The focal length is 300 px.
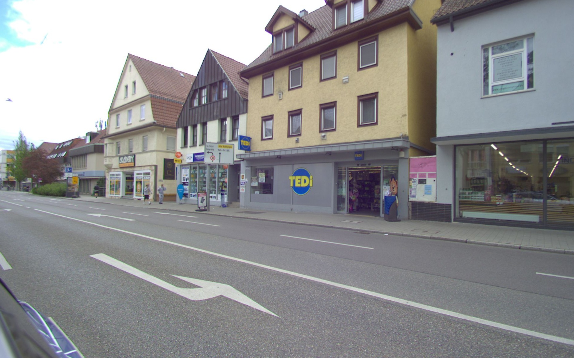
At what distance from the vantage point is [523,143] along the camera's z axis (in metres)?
11.6

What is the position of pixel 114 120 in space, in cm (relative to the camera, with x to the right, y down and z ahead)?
(-1978, -656, 3510)

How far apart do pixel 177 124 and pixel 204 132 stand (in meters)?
3.55

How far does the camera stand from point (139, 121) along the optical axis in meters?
30.6

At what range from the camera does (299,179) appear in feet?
54.8

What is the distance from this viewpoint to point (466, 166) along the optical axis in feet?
43.4

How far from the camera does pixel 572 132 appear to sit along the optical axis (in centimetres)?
921

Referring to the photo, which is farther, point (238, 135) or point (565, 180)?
point (565, 180)

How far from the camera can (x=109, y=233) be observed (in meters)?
9.13

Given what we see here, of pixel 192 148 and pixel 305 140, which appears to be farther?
pixel 192 148

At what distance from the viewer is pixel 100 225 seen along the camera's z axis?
11022 millimetres

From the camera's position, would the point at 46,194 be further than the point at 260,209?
Yes

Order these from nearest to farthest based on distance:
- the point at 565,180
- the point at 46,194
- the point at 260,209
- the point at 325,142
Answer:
the point at 325,142 < the point at 260,209 < the point at 565,180 < the point at 46,194

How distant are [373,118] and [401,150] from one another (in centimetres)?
212

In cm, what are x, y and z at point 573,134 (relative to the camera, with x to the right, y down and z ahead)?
(919, -135, 943)

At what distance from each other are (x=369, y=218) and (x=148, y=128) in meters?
23.0

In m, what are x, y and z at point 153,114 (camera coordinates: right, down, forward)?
(-12.26, -5.88, 28.26)

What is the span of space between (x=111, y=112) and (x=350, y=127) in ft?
102

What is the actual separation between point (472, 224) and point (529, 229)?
5.28 feet

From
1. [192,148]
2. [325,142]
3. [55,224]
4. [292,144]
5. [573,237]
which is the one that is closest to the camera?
[573,237]

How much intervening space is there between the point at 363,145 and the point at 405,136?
1.81m

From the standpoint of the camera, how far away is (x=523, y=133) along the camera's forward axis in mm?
9416

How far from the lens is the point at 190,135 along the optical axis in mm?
24290
